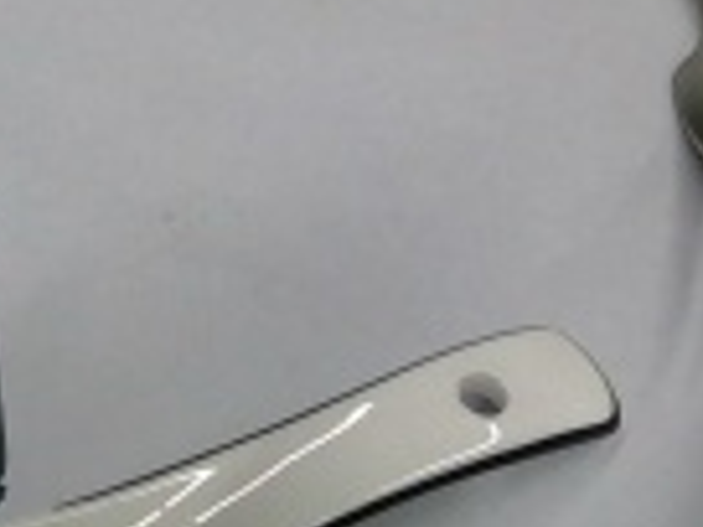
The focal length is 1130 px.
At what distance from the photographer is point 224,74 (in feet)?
0.597

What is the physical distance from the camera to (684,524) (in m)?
0.139

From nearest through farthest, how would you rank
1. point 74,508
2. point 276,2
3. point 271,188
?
point 74,508 < point 271,188 < point 276,2

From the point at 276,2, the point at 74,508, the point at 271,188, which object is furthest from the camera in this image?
the point at 276,2

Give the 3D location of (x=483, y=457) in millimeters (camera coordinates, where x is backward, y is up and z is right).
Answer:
(-143, -24, 17)

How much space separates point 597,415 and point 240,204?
6.0 centimetres

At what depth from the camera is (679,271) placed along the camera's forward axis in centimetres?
16.2

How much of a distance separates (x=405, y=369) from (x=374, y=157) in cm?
3.8

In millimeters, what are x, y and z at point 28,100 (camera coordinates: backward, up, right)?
(-177, 25, -50)

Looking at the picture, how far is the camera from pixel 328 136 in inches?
6.88

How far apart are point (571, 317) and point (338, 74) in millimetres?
57

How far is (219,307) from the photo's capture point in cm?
15.7

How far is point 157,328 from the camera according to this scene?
15.4 centimetres

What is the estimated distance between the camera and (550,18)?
192 mm

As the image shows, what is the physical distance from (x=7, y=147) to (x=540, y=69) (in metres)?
0.085

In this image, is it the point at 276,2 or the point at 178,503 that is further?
the point at 276,2

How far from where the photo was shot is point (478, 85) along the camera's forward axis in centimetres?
18.2

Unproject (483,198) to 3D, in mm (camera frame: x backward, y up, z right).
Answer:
(-168, 10, 20)

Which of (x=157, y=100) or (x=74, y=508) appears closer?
(x=74, y=508)

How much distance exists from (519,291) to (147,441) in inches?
2.14

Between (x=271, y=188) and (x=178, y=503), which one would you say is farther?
(x=271, y=188)

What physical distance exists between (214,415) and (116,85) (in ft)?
0.200

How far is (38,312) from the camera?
0.155 meters
